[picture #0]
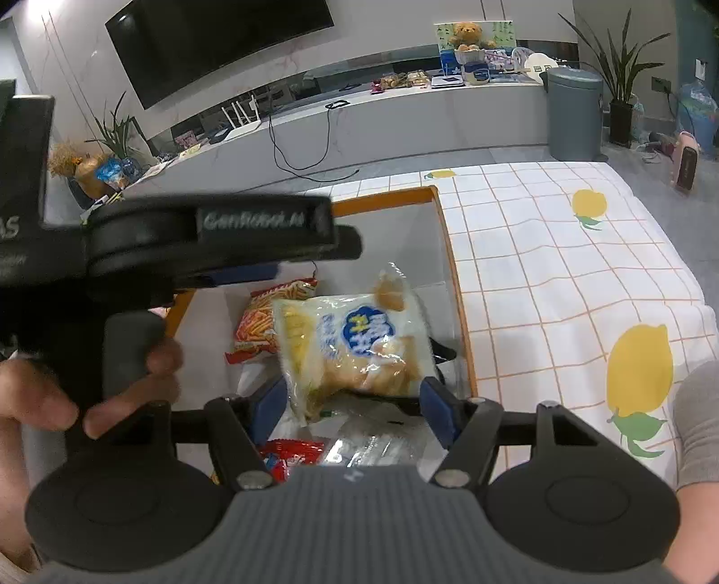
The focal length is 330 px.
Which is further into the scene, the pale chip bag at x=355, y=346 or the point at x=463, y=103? the point at x=463, y=103
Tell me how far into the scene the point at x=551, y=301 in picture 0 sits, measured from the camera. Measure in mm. 273 millimeters
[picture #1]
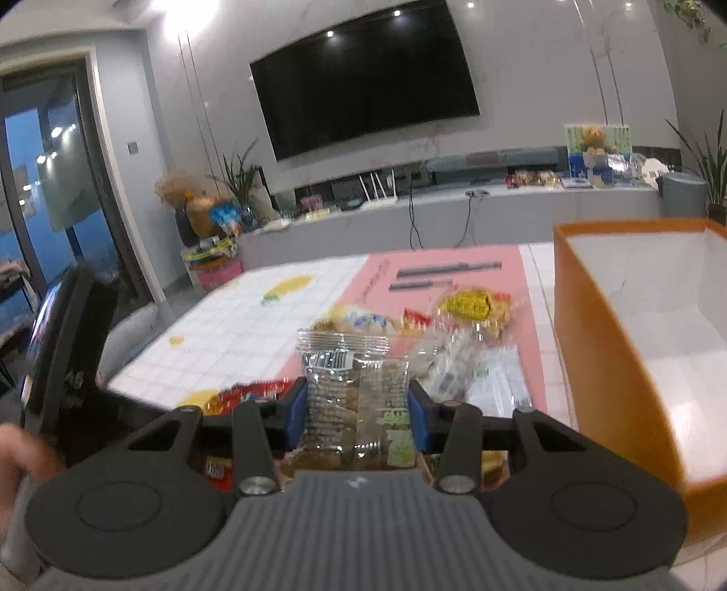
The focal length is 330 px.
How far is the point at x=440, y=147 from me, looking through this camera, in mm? 1595 millimeters
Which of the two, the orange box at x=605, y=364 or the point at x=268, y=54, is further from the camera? the point at x=268, y=54
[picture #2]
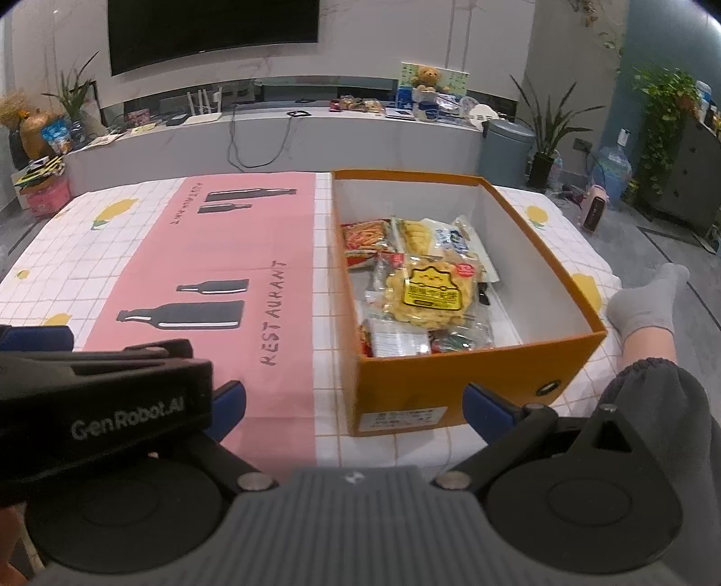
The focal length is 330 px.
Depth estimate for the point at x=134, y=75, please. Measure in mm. 1272 millimeters
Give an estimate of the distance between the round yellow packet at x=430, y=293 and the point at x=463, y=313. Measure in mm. 37 millimeters
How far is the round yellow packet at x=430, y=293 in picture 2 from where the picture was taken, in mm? 314 millimeters
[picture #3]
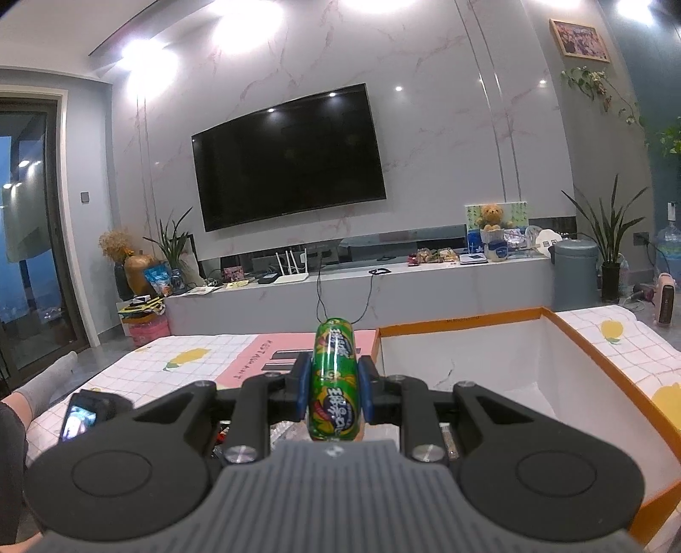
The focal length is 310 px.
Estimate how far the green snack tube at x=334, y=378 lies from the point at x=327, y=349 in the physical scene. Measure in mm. 17 millimeters
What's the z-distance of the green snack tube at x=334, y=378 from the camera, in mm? 128 millimeters
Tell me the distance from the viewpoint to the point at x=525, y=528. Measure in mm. 33 millimeters
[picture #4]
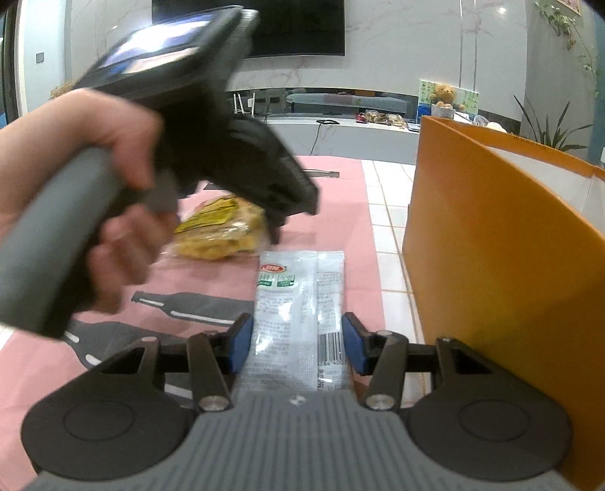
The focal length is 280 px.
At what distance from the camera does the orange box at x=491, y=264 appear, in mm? 87 millimeters
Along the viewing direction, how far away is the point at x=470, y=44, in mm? 1043 millimeters
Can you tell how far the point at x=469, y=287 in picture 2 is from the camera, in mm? 319 millimeters
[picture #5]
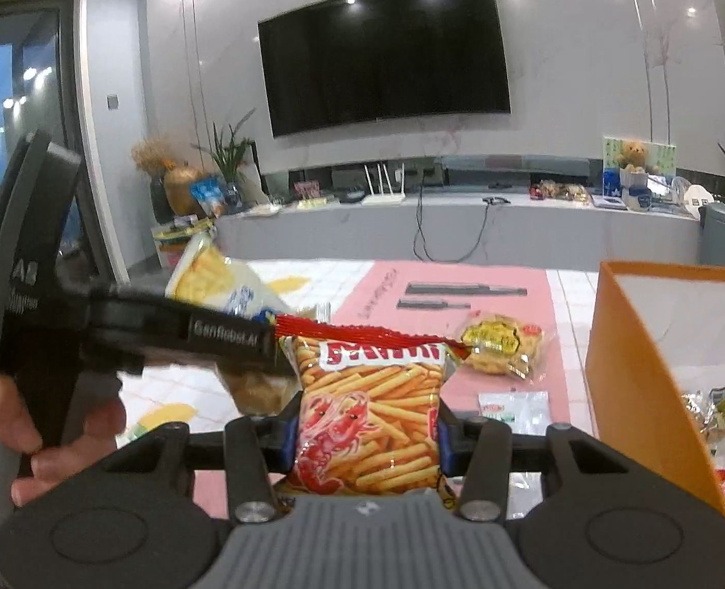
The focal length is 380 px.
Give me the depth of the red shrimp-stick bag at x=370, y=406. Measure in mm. 107 millimeters
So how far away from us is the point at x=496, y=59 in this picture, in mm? 1321 millimeters
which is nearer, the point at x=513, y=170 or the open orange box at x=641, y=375 the open orange box at x=641, y=375
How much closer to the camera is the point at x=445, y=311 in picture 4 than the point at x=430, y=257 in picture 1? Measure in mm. 467 millimeters
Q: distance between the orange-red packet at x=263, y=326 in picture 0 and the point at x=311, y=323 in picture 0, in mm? 68 millimeters
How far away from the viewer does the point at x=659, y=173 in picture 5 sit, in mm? 1268 millimeters
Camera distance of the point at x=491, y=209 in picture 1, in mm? 1420 millimeters
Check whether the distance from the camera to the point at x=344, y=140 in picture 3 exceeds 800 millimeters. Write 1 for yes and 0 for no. 1
